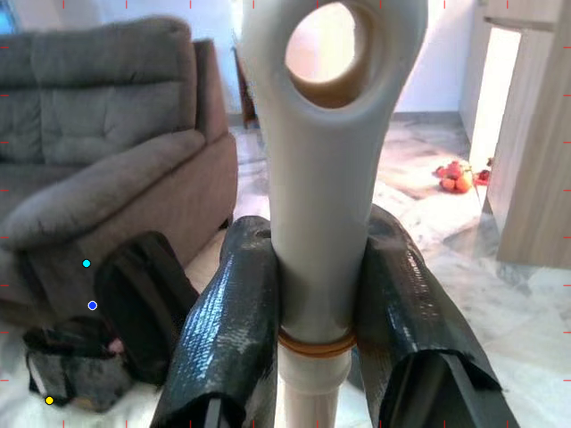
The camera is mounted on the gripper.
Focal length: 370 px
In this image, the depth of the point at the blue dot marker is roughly 934 mm.
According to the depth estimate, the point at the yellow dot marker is 915 mm from the camera.
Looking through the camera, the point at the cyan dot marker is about 882 mm away.
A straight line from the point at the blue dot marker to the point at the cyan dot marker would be 128 mm long.
